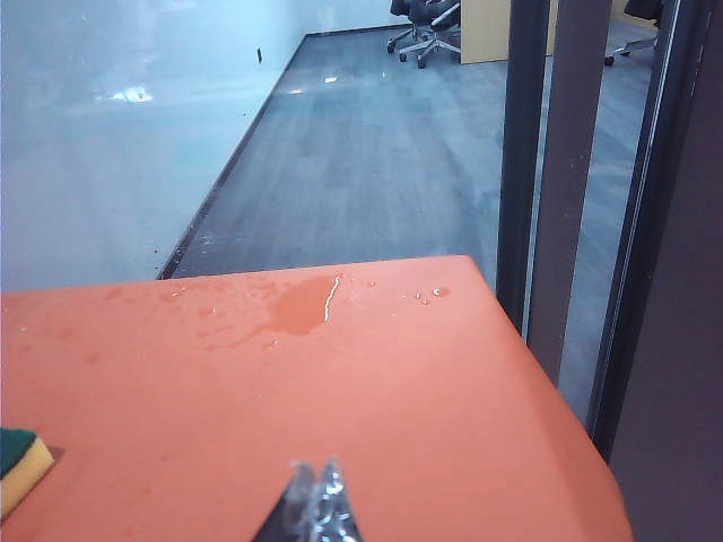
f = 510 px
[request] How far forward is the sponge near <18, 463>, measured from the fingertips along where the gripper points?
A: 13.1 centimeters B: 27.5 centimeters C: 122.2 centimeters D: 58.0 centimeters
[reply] A
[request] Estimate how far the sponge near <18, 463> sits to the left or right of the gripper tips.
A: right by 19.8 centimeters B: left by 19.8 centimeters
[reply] B
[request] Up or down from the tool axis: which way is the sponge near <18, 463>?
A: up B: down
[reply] B
